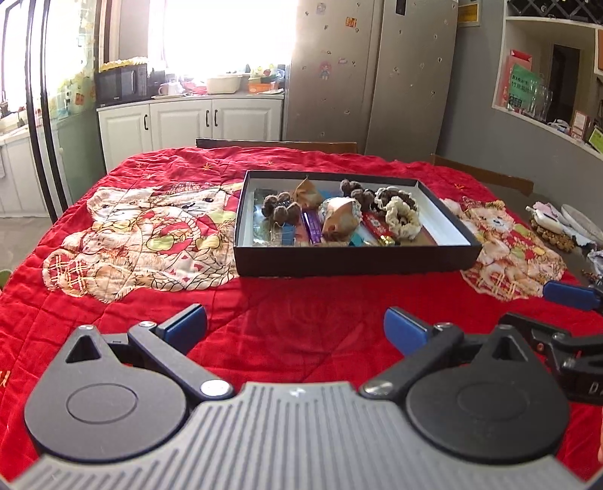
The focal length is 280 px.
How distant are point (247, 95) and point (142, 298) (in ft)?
5.437

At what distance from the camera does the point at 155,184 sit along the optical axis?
479 millimetres

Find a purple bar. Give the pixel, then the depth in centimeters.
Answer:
(312, 227), 36.1 centimeters

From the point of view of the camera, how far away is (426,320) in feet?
0.876

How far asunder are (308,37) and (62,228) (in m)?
1.327

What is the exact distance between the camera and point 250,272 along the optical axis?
0.301 m

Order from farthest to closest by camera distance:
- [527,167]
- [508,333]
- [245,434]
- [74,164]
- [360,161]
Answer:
[74,164], [527,167], [360,161], [508,333], [245,434]

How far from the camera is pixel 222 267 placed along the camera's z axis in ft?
1.035

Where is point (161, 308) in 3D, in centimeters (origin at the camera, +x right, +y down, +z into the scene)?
(-13.7, 6.9, 25.1)

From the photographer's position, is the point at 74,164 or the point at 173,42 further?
the point at 173,42

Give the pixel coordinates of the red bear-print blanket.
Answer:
(113, 241)

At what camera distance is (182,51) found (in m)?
1.708

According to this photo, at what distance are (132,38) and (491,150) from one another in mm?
2590

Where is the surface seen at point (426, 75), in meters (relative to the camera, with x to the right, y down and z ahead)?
(0.703, -0.909, 1.240)

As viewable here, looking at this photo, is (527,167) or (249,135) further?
(249,135)

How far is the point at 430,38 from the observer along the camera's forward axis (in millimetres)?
1115

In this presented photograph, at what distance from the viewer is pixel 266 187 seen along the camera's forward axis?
1.523 feet

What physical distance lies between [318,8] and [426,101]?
2.545ft

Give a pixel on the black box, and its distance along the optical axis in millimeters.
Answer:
(353, 260), 305 millimeters

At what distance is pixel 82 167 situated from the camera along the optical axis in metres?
1.603
